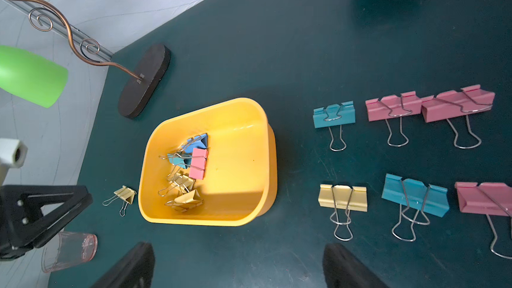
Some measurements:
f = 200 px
1. Shift needed to aim at the blue clip @ column 335, row 111, excluding any forward motion? Measure in mm. Format: JSON Count left and up as positive.
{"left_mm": -135, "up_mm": 2}
2. With 68 mm more along my pointing direction, would I still be short of the pink binder clip @ column 451, row 104? Format: JSON
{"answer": true}
3. How much approach distance remains between the fingertips and the blue clip @ column 335, row 111? Measure in mm. Format: JSON
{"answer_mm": 195}
4. Which way and how far, horizontally and vertically, to line the fingers up with the pink binder clip @ column 451, row 104? Measure in mm. Format: JSON Positive means left and up.
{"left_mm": -228, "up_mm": 27}
